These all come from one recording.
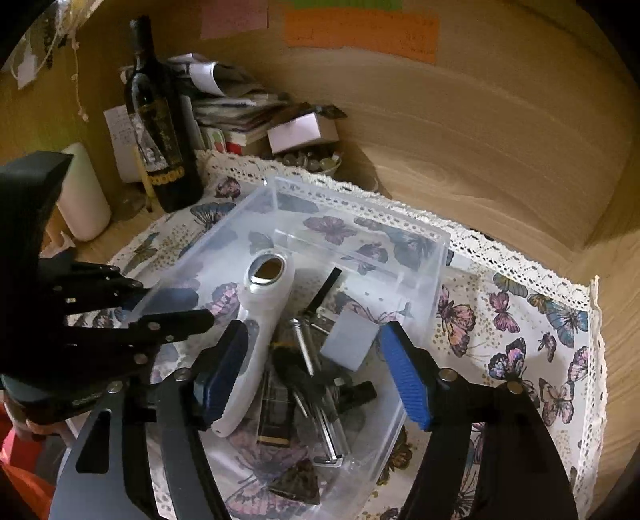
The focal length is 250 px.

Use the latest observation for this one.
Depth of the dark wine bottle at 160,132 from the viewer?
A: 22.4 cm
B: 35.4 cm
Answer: A
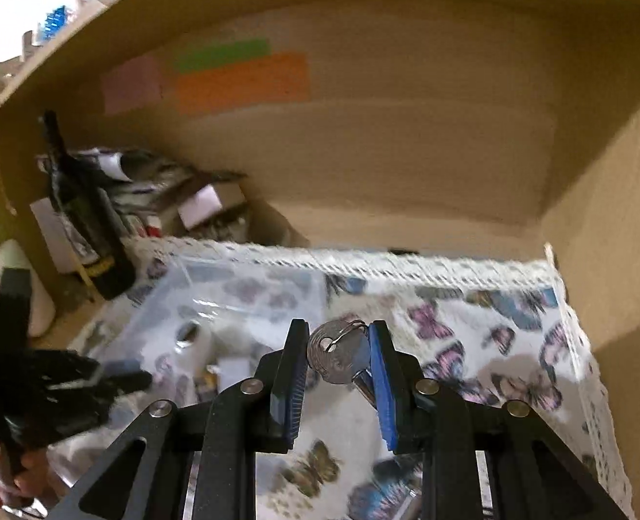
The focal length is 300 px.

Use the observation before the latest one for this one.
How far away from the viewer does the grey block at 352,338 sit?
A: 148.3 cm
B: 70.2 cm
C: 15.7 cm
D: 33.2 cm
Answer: C
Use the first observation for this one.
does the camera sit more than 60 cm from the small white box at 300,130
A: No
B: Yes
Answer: A
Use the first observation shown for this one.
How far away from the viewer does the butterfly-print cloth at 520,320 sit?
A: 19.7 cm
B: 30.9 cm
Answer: A
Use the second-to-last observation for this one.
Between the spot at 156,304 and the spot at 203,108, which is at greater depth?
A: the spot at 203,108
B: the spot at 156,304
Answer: A
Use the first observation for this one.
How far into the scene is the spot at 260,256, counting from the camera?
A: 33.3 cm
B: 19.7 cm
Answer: B
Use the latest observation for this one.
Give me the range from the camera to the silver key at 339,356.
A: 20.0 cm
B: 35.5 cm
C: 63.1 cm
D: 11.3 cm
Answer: D
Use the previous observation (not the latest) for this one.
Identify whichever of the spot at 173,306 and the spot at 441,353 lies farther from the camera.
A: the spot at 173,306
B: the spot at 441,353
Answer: B
